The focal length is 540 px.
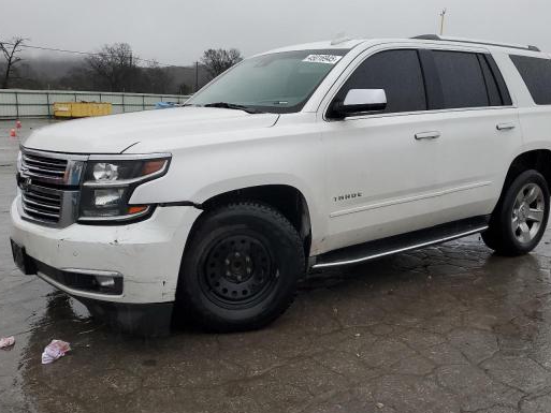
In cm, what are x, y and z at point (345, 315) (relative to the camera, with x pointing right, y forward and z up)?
(50, 384, -78)

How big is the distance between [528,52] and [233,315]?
400cm

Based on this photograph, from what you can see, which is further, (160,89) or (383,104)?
(160,89)

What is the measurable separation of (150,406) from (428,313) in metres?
2.07

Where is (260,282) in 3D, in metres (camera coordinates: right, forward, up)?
(-0.10, 3.49, -0.49)

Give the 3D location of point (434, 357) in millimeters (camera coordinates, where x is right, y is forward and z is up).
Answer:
(943, 3193, -899)

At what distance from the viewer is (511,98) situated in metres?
4.90

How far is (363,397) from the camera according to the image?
2773 mm

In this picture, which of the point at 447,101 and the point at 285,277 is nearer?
the point at 285,277

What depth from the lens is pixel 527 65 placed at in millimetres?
5178

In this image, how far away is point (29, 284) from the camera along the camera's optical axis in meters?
4.41

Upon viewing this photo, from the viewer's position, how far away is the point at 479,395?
2778mm

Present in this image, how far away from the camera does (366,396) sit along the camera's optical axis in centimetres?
278

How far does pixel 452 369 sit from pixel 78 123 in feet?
9.20

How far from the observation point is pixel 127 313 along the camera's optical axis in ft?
10.1

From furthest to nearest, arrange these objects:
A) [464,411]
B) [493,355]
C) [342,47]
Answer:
[342,47], [493,355], [464,411]

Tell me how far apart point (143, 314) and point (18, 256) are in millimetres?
987

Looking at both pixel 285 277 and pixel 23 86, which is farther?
pixel 23 86

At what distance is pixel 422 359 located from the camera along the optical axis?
3.16 m

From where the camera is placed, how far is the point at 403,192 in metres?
4.05

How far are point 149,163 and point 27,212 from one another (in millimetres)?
1007

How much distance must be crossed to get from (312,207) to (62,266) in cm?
154

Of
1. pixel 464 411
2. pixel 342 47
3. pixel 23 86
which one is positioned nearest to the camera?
pixel 464 411
